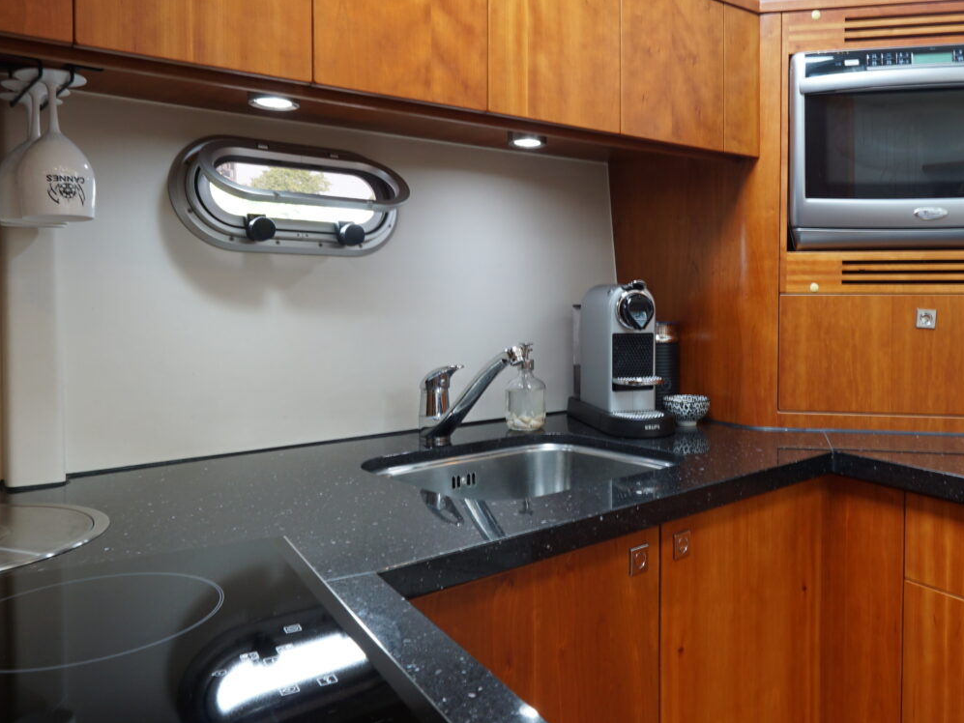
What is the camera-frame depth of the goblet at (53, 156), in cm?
93.5
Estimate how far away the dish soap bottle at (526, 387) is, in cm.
145.6
